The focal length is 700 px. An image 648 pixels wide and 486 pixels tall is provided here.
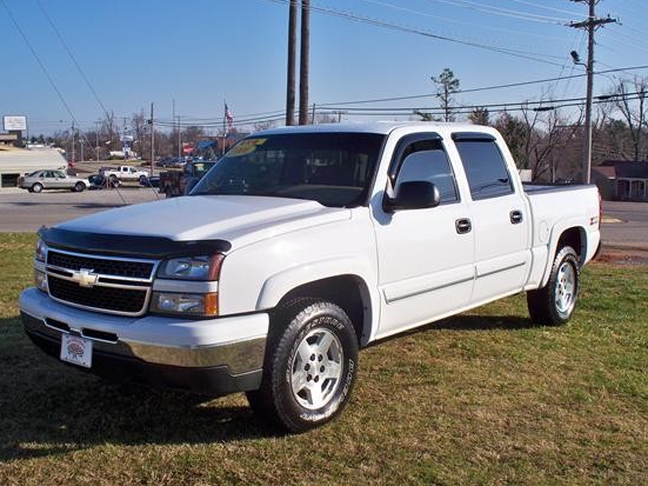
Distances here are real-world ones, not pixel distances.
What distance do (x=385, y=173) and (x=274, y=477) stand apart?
7.06ft

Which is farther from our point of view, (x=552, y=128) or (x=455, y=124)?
(x=552, y=128)

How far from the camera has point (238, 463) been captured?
3.77m

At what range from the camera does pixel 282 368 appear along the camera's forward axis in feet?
12.8

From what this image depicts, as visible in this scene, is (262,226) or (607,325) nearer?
(262,226)

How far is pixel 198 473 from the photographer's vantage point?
3667 millimetres

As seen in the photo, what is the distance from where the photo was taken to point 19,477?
3.73 m

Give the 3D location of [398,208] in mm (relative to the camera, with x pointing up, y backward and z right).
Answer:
(224, -4586, 487)

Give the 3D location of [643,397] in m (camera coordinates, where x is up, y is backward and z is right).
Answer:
(-1.06, -4.77, 2.20)

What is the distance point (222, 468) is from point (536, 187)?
4.86 metres

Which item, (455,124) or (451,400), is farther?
(455,124)

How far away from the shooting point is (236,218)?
13.5 ft

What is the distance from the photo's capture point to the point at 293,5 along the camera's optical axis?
2142 cm

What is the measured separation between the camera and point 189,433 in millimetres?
4206

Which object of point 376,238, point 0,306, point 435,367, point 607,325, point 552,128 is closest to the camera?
point 376,238

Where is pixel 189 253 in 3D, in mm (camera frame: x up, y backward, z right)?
(-55, -3626, -695)

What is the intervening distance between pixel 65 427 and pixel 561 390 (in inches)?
131

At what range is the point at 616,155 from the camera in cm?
3643

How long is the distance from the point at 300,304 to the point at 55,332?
1.46 m

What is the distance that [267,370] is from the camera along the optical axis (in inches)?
152

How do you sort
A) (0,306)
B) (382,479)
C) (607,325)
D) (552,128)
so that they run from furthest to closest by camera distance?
(552,128) → (0,306) → (607,325) → (382,479)

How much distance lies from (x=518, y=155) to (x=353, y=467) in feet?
150

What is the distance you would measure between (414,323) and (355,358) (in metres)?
0.72
